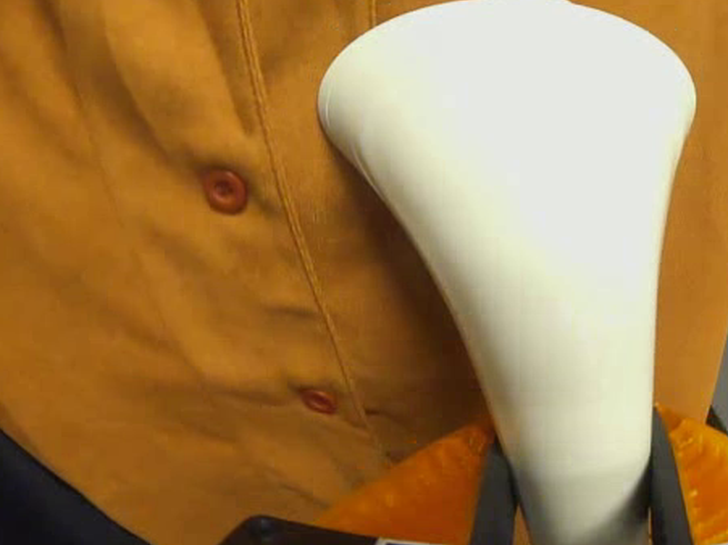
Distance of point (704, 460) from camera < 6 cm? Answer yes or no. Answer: no
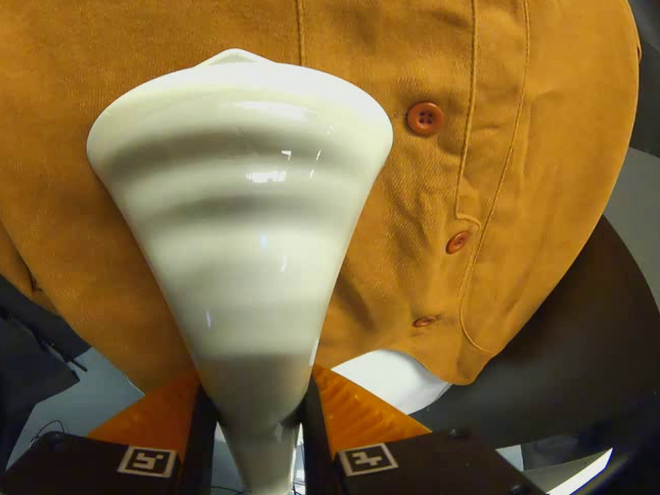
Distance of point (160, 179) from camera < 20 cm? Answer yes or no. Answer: yes
